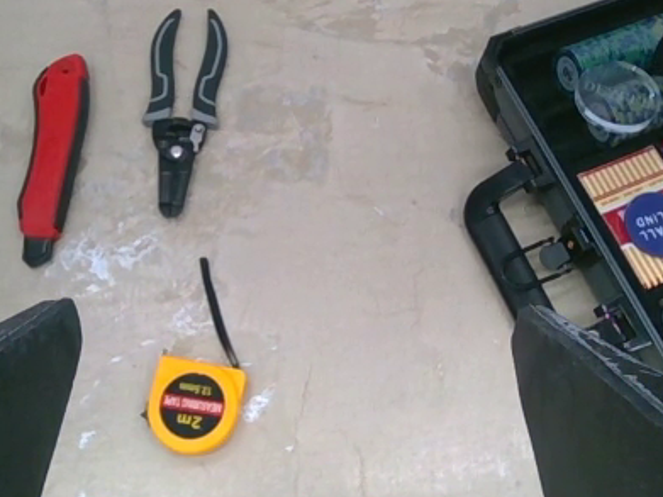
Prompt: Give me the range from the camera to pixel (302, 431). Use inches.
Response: ~18.9 in.

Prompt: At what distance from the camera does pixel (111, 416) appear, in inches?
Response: ~18.8 in.

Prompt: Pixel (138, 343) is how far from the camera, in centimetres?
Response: ~49.4 cm.

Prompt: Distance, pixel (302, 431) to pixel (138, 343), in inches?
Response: ~4.9 in.

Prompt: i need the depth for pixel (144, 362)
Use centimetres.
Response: ~49.0 cm.

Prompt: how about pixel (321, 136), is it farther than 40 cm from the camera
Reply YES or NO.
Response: YES.

